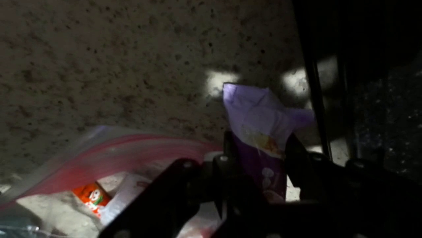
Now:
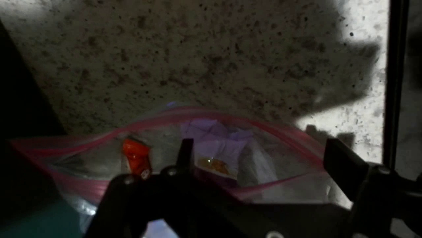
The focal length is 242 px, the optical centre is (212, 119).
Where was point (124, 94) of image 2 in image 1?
[43, 146]
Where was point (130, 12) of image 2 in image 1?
[9, 69]
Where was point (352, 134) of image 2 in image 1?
hidden
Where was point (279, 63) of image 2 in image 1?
[197, 90]
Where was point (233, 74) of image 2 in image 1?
[152, 109]
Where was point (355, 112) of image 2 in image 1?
hidden
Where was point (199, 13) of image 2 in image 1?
[90, 57]
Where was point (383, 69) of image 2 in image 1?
[303, 78]
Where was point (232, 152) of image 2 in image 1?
hidden
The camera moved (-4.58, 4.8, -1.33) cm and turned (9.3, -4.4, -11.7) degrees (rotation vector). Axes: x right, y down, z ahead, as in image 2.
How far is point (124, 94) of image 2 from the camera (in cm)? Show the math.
In image 1: (43, 146)
Lens distortion: small
With the camera's turn undone = (43, 146) rotated by (-9.3, 4.4, 11.7) degrees = (61, 152)
Shift in x = 61 − 124 = -63 px
Pixels from centre = 61 − 212 = -151 px
Depth = (focal length × move right − pixels from centre × move ahead) / shift = (242 × (-4.58) − (-151) × (-1.33)) / (-63) = (-1108.36 − 200.83) / (-63) = -1309.19 / (-63) = 20.8 cm
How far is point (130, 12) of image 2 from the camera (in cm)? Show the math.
In image 1: (9, 69)
Lens distortion: small
With the camera's turn undone = (9, 69) rotated by (-9.3, 4.4, 11.7) degrees = (53, 76)
Shift in x = 53 − 130 = -77 px
Pixels from centre = 53 − 212 = -159 px
Depth = (focal length × move right − pixels from centre × move ahead) / shift = (242 × (-4.58) − (-159) × (-1.33)) / (-77) = (-1108.36 − 211.47) / (-77) = -1319.83 / (-77) = 17.1 cm
